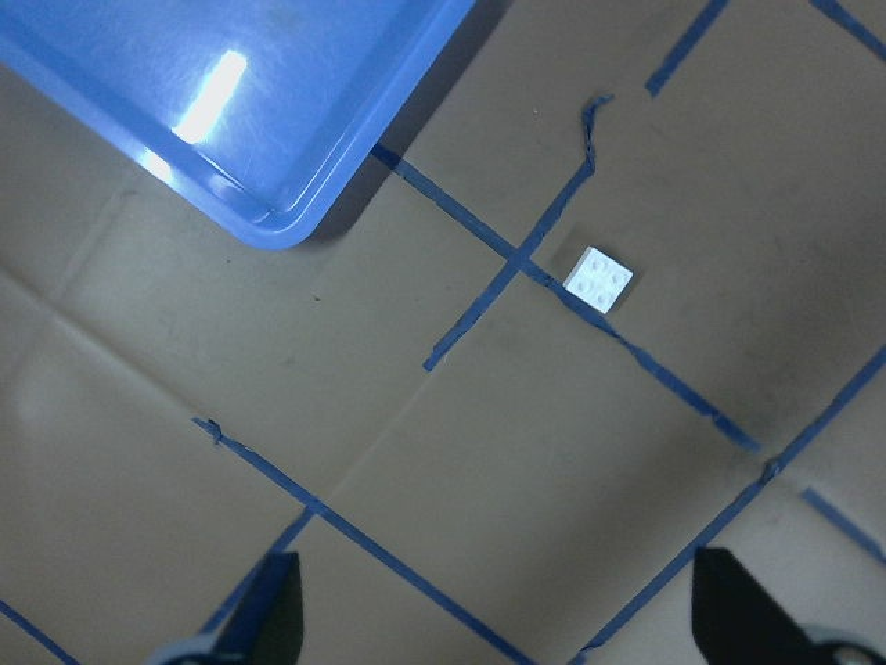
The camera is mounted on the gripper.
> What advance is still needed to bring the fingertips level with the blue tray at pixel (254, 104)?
Looks like 29.5 cm.
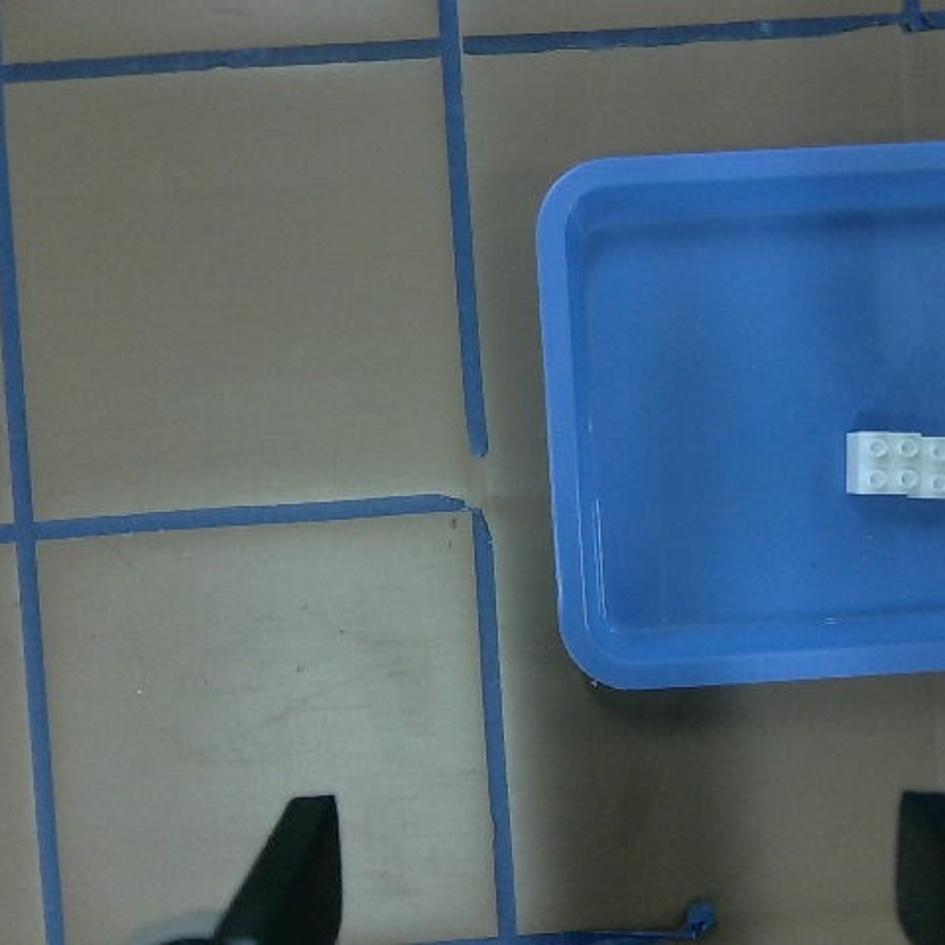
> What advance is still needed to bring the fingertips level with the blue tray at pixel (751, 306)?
Looks like 34.5 cm.
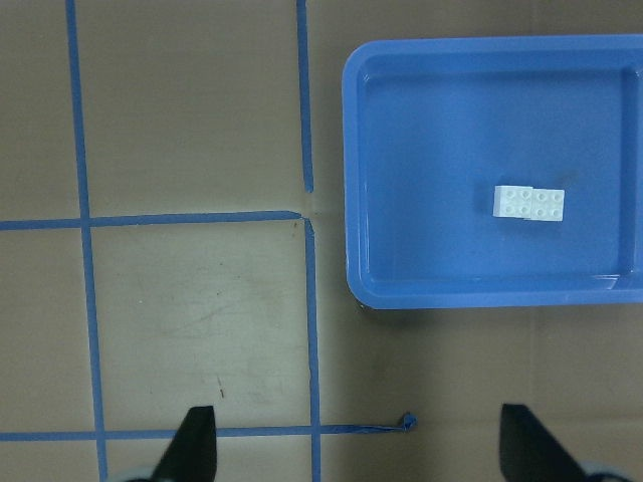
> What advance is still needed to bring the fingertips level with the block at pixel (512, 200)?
Looks like 32.8 cm.
